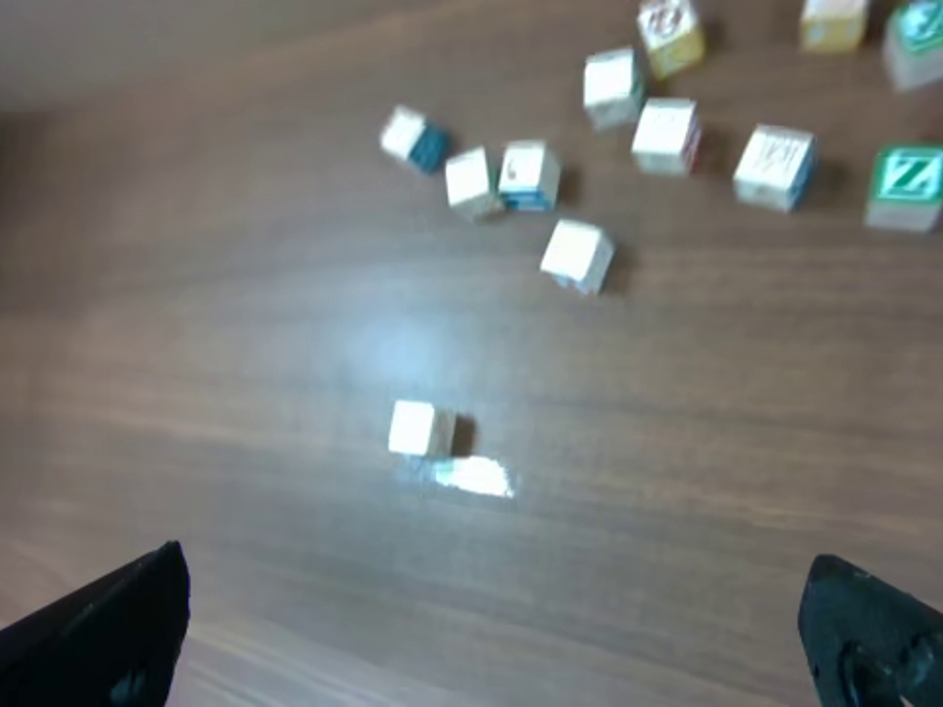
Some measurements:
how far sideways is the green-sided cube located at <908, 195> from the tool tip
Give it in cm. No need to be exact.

20 to the right

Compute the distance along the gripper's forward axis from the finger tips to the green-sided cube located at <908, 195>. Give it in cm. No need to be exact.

24

